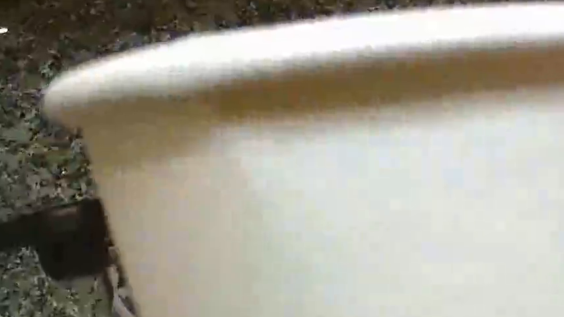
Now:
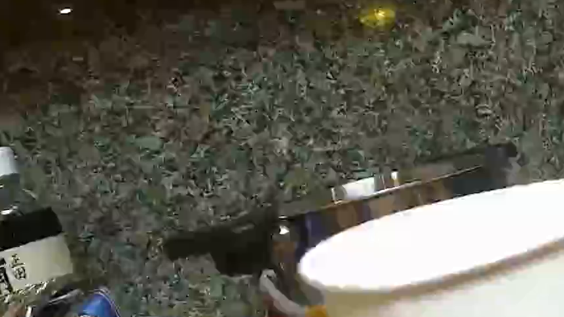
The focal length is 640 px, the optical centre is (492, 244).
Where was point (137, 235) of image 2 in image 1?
out of view
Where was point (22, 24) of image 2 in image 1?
out of view
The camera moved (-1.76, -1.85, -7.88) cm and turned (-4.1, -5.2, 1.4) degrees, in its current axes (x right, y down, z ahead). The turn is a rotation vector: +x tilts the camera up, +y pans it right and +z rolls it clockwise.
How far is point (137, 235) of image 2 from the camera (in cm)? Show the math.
In image 1: out of view, so can't triangulate
Depth by eye: about 56.6 cm
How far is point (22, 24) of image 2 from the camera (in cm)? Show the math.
In image 1: out of view, so can't triangulate
Depth by eye: about 51.5 cm
